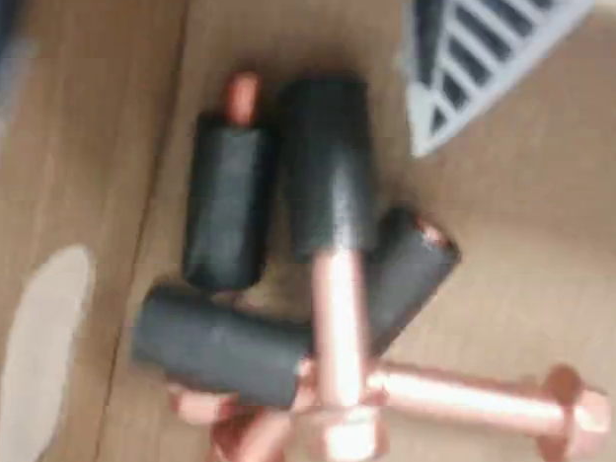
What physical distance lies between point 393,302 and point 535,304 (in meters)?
0.056

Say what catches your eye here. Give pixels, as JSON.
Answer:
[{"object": "bolts", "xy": [469, 394]}]

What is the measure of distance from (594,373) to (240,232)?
122 millimetres

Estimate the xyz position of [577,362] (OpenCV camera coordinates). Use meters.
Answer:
(0.086, 0.042, 0.145)

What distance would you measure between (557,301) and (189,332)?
0.112 m

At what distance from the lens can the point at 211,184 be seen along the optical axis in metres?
0.121

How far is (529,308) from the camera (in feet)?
0.469

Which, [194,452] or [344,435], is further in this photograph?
[194,452]

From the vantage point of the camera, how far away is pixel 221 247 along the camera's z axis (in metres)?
0.123

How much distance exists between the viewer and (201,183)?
0.402 ft

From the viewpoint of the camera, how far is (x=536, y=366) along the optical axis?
14.7 centimetres

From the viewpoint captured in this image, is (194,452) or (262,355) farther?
(194,452)

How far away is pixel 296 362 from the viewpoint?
0.347 ft

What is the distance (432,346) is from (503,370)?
0.024 m

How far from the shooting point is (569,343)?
0.474ft

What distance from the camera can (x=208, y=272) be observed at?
12.4 centimetres

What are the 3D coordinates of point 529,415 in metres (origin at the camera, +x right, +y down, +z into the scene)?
(0.055, 0.046, 0.113)
